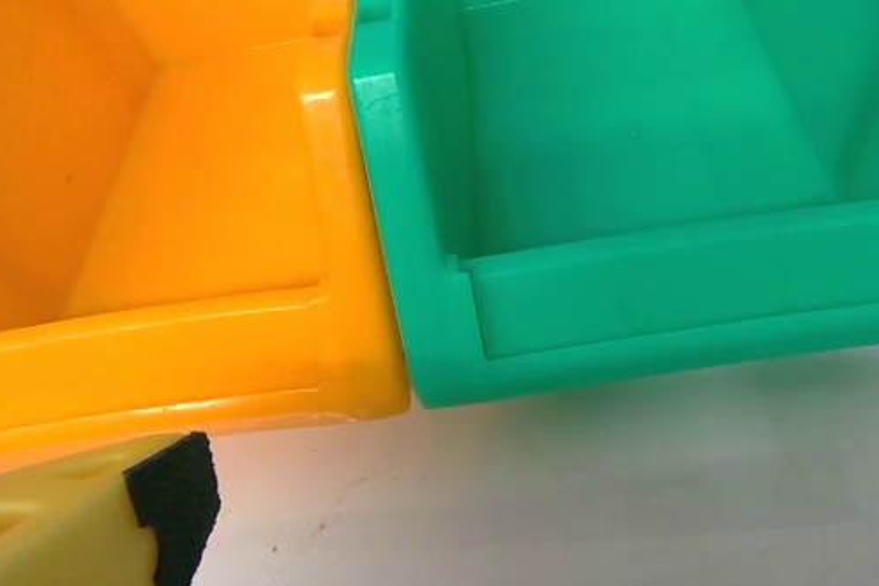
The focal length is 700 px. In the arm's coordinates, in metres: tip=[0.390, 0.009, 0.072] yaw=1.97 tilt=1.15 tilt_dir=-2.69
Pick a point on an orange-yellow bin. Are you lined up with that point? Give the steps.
Orange-yellow bin: at (180, 262)
Spot straight below the gripper: (582, 577)
Error right in the picture ≈ -0.114 m
Error up in the picture ≈ 0.085 m
Picture right, in the arm's axes = (cos(yaw), sin(yaw)) = (cos(1.97), sin(1.97)) = (-0.389, 0.921)
Picture up, in the arm's axes = (-sin(yaw), cos(yaw)) = (-0.921, -0.389)
Move = error right × picture right + error up × picture up = -0.114 × (-0.389, 0.921) + 0.085 × (-0.921, -0.389) = (-0.034, -0.138) m
Target = tip + move = (0.390, 0.009) + (-0.034, -0.138) = (0.356, -0.129) m
Length of the move = √((-0.034)² + (-0.138)²) = 0.142 m
Lined up (within 0.02 m)? 0.142 ≥ 0.02, so no
